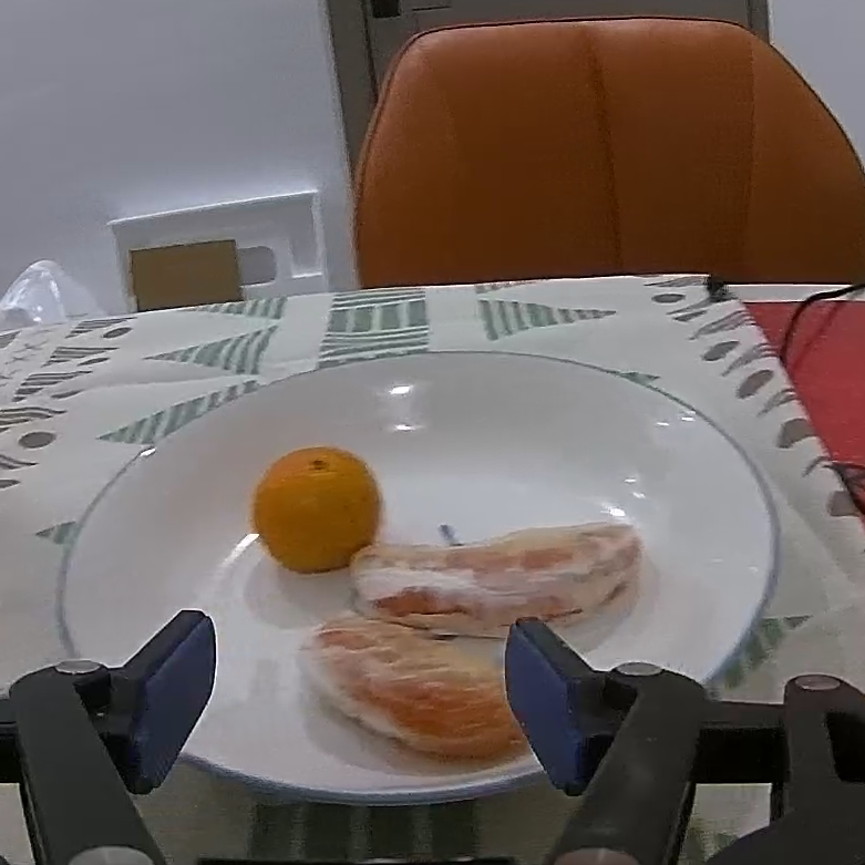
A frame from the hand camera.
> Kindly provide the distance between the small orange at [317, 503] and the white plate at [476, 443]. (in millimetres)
Straight line: 76 millimetres.
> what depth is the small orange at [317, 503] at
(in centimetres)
That's 26.0 centimetres.
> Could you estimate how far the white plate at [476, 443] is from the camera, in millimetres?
The white plate at [476, 443] sits about 307 millimetres away.
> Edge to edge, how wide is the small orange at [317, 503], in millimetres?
I'd put it at 41 millimetres.
